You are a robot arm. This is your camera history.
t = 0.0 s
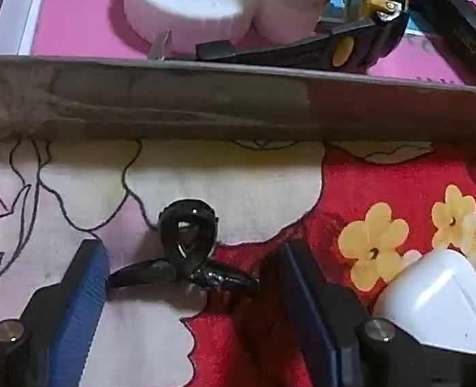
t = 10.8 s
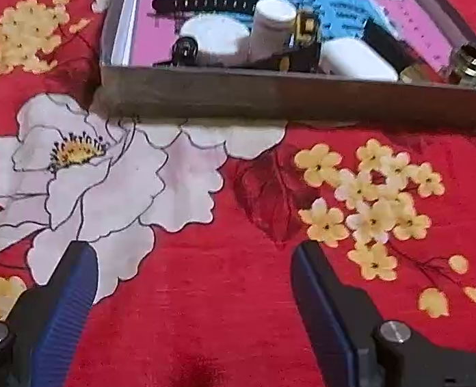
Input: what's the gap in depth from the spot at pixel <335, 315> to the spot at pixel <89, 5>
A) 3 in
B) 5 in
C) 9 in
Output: C
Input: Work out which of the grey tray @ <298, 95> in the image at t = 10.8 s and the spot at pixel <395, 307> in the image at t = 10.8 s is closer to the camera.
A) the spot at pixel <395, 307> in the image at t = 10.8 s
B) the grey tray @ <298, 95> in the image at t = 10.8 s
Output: A
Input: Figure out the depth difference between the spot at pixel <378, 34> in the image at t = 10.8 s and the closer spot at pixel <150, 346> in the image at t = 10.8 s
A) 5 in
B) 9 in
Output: A
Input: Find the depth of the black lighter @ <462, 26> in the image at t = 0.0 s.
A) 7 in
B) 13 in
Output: A
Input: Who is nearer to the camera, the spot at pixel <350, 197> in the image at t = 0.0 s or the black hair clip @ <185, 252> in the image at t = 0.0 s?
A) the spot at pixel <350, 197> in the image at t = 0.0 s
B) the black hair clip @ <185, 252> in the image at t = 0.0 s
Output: B
